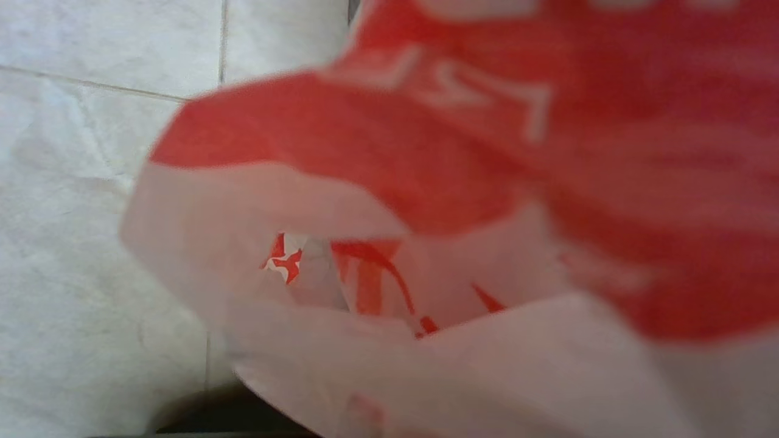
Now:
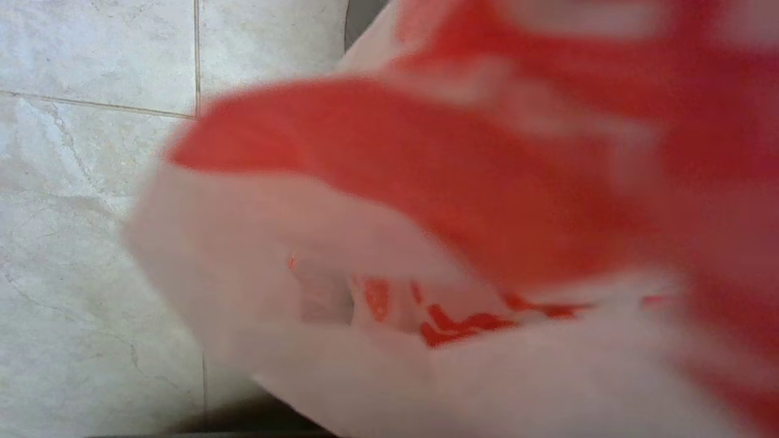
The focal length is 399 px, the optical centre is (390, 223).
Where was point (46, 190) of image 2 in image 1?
[64, 170]
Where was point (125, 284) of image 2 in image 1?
[135, 264]
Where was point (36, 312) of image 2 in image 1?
[47, 288]
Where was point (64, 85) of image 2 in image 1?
[90, 68]
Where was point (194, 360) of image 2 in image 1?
[198, 339]
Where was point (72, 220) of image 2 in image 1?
[88, 200]
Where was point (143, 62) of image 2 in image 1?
[169, 49]
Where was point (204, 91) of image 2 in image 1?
[228, 81]
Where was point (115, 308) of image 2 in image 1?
[124, 287]
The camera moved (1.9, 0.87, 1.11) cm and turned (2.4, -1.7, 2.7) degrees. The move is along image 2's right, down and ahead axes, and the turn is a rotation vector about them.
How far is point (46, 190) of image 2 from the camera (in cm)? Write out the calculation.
Same point in image 1: (64, 170)
Lens distortion: small
With the camera's turn undone = (64, 170) rotated by (-2.4, 1.7, -2.7) degrees = (83, 203)
Disparity in x = 83 - 46 = 37 px
Pixels from centre = 83 - 390 = -307 px
Depth = (focal length * move right - pixels from centre * move ahead) / disparity = (399 * 1.9 - (-307) * 1.11) / 37 = (758.1 - (-340.77)) / 37 = 1098.87 / 37 = 29.7 cm
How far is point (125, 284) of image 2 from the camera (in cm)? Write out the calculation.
Same point in image 1: (135, 264)
Lens distortion: small
With the camera's turn undone = (135, 264) rotated by (-2.4, 1.7, -2.7) degrees = (153, 292)
Disparity in x = 153 - 125 = 28 px
Pixels from centre = 153 - 390 = -237 px
Depth = (focal length * move right - pixels from centre * move ahead) / disparity = (399 * 1.9 - (-237) * 1.11) / 28 = (758.1 - (-263.07)) / 28 = 1021.17 / 28 = 36.5 cm
